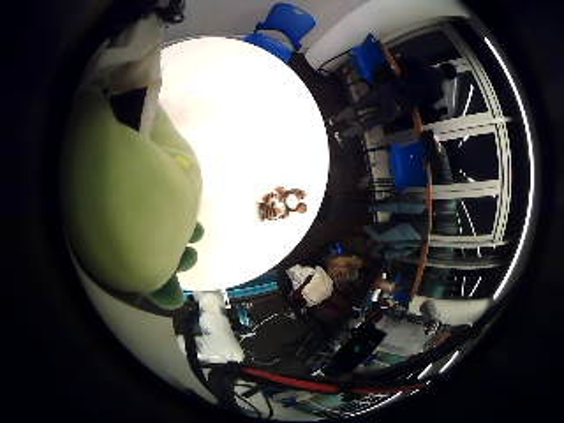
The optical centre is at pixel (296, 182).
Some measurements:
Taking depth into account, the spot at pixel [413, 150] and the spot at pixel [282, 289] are 196.8 cm apart.
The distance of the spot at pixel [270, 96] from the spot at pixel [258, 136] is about 20.8 cm.
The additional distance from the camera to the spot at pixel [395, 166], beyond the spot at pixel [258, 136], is 66.8 cm.
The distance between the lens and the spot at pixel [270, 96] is 50.5 cm.
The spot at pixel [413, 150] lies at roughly 100.0 cm from the camera.
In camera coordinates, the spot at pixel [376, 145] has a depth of 235.3 cm.
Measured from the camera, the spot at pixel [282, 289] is 113.8 cm away.
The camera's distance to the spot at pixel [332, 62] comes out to 152.6 cm.
